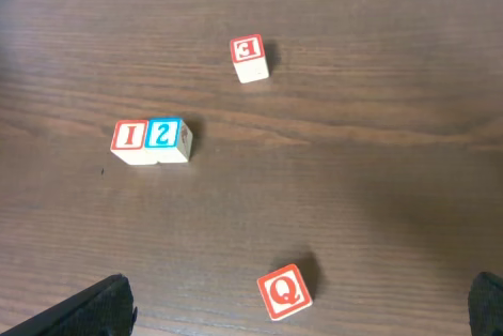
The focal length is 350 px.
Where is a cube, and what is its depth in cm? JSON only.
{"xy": [248, 51], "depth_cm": 32.5}
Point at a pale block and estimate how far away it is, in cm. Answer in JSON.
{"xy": [129, 149], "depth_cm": 29.7}
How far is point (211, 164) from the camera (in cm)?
31.7
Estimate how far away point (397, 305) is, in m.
0.26
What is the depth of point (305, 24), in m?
0.37
